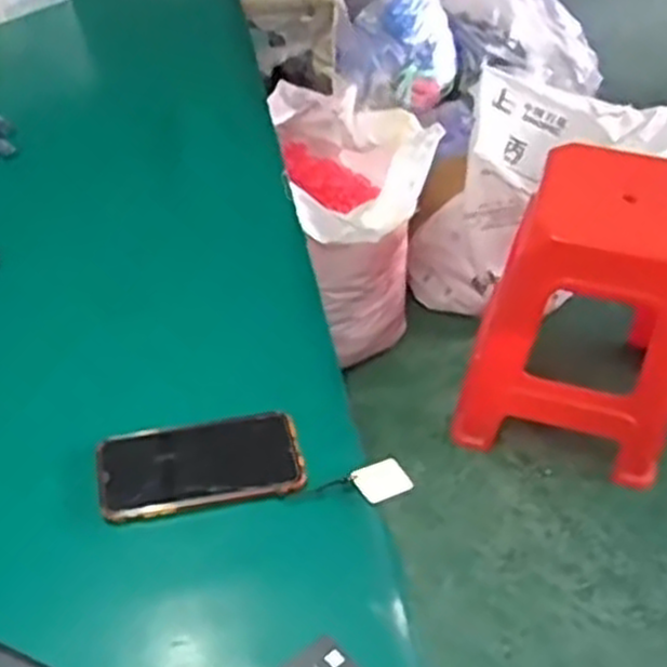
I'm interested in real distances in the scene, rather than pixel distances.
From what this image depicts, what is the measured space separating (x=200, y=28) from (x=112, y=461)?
88.2 centimetres

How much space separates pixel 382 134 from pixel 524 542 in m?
0.777

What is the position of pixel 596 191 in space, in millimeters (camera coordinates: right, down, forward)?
(435, -230, 1411)

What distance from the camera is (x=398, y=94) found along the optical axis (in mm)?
2035

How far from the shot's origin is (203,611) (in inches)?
22.36

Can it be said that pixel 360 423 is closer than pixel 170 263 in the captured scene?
No

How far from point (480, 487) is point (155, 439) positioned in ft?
3.335

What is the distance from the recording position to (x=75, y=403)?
718 mm

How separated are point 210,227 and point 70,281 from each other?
14.7cm

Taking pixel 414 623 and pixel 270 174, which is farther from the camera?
pixel 414 623

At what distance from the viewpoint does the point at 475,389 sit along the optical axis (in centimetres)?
156.2

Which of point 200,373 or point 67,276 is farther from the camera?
point 67,276

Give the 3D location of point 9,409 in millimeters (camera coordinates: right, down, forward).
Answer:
(-278, 66, 708)

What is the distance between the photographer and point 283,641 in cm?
55.9

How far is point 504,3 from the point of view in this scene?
2.163m

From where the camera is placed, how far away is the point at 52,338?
76.9 cm

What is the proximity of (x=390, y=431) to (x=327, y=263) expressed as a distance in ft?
1.271

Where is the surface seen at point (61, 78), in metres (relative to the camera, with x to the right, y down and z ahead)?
(-0.409, -0.377, 1.305)

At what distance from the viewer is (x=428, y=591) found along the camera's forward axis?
1.398 m

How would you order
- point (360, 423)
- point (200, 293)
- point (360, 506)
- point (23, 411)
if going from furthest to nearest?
point (360, 423) → point (200, 293) → point (23, 411) → point (360, 506)

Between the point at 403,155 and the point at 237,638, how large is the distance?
3.574 feet

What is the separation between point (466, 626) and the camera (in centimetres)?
134.6

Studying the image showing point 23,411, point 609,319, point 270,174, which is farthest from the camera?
point 609,319
